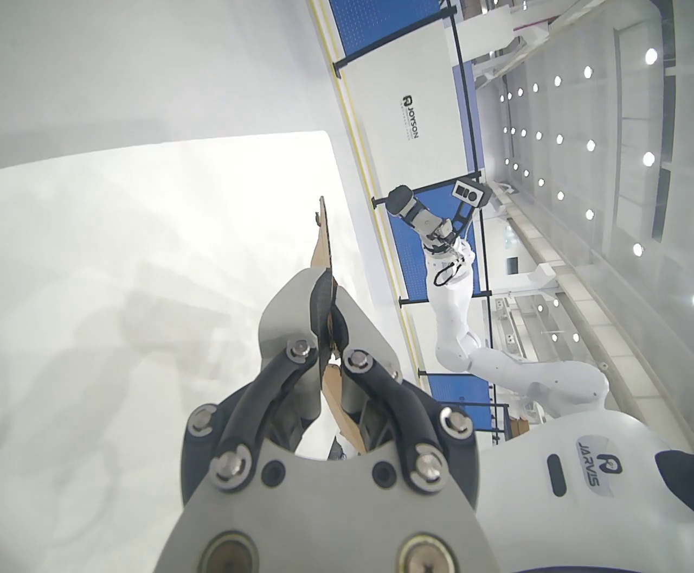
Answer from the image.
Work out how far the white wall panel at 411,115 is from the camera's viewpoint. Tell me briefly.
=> 2.58 m, roughly.
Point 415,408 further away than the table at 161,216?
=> No.
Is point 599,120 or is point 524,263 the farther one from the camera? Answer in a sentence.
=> That's point 524,263.
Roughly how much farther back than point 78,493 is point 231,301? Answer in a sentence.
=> Point 231,301 is farther by 0.17 m.
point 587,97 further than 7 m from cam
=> No.
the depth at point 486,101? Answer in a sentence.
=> Point 486,101 sits about 5.31 m away.
